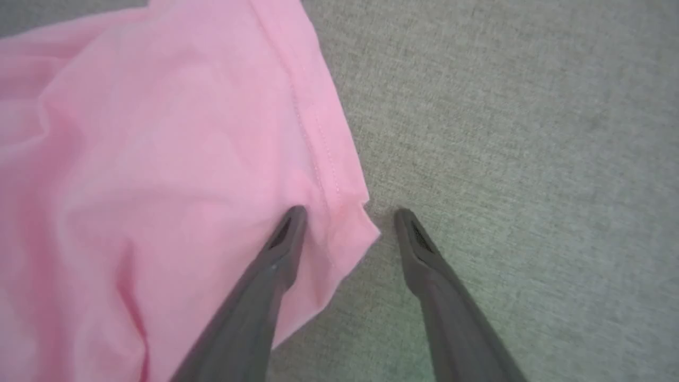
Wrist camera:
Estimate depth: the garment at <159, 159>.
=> That's 11 centimetres.
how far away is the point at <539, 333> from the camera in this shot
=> About 9 centimetres.
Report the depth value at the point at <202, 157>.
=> Somewhere near 11 centimetres.
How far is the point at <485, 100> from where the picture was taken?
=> It's about 10 centimetres away.
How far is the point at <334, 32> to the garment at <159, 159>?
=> approx 9 centimetres
